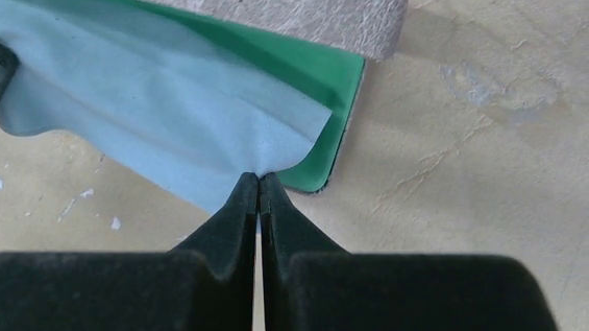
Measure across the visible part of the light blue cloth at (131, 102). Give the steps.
True size ≈ 5.9 cm
Opposite edges: (110, 157), (165, 18)
Size in the image = sqrt((165 - 110)^2 + (157 - 18)^2) = 149 px
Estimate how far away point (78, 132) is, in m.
0.161
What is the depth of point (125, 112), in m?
0.148
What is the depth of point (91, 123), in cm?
15.8
